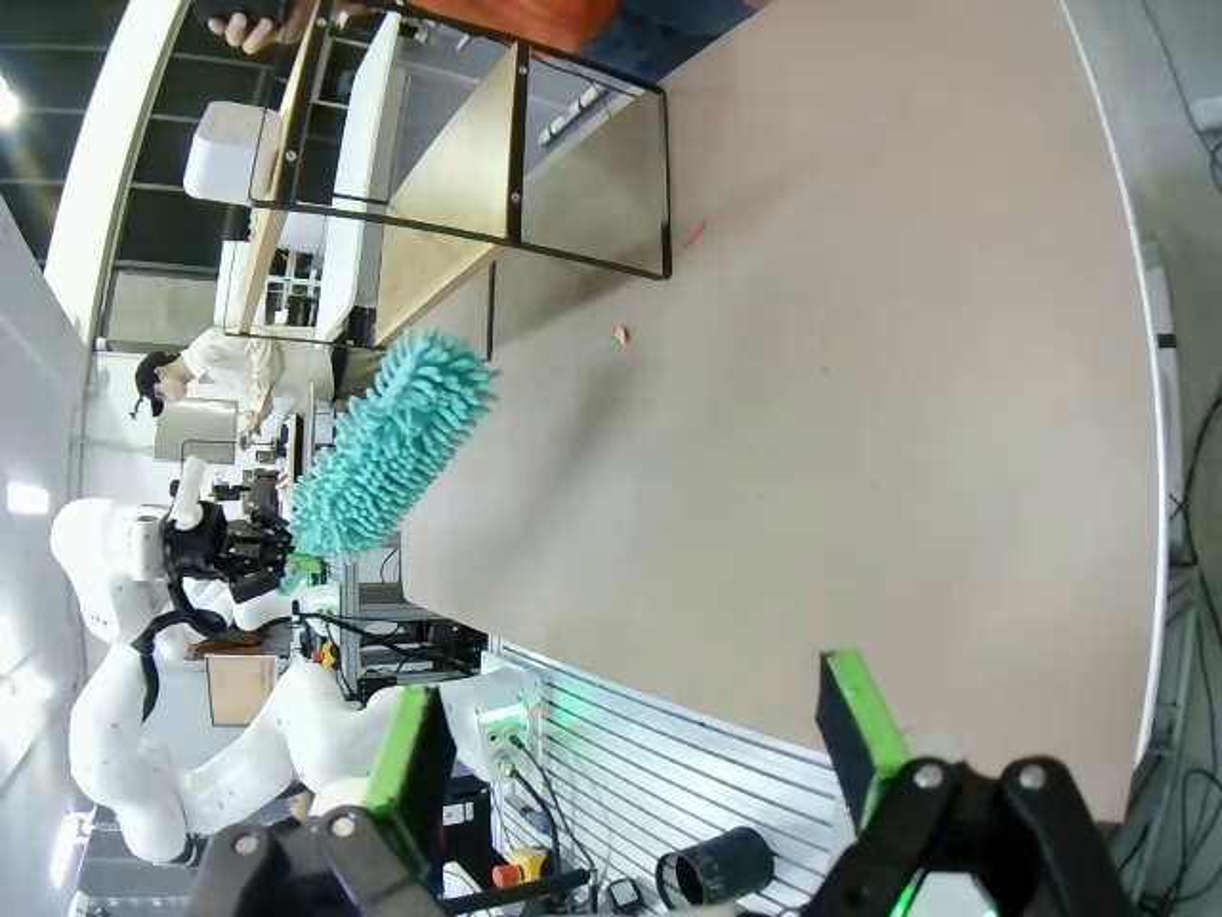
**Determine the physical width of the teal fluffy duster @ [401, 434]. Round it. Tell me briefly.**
0.11 meters or so.

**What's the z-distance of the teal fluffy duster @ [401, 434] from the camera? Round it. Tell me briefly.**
The camera is 0.59 meters from the teal fluffy duster @ [401, 434].

